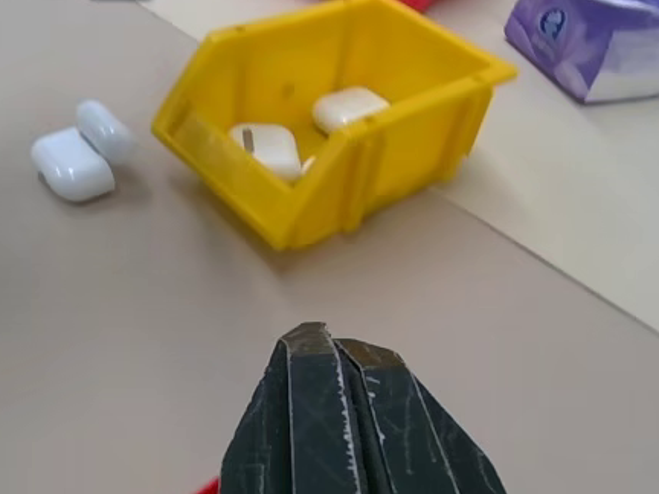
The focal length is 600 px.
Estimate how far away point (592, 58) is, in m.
0.452
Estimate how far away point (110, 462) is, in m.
0.235
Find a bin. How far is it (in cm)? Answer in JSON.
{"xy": [379, 142], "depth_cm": 29.2}
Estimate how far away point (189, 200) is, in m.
0.342
